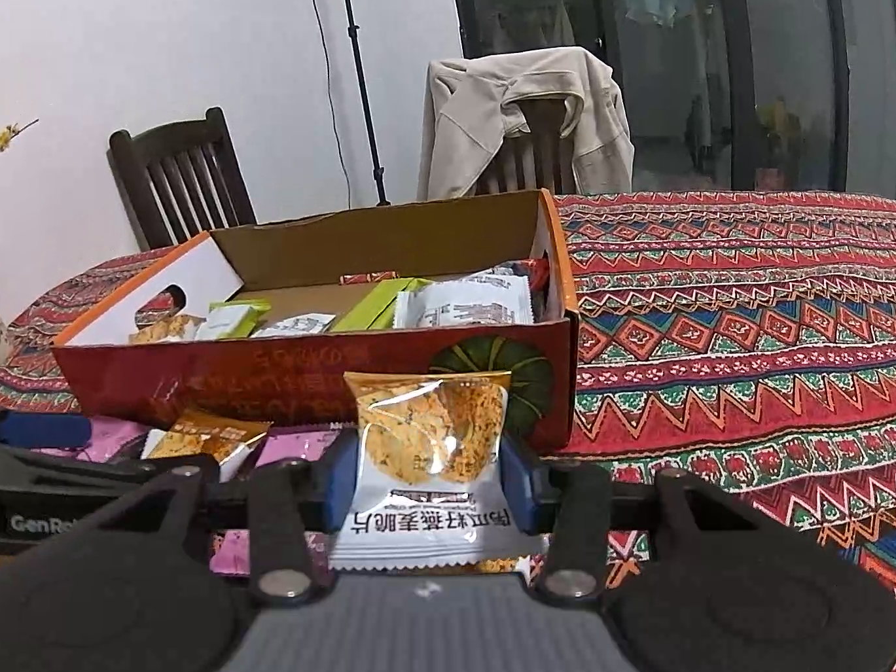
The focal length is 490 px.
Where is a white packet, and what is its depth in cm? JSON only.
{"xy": [492, 298], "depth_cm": 25.1}
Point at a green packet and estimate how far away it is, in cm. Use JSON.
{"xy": [376, 309], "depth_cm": 32.8}
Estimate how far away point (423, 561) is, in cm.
10.6
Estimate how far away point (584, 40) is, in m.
1.718
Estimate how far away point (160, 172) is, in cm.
86.7
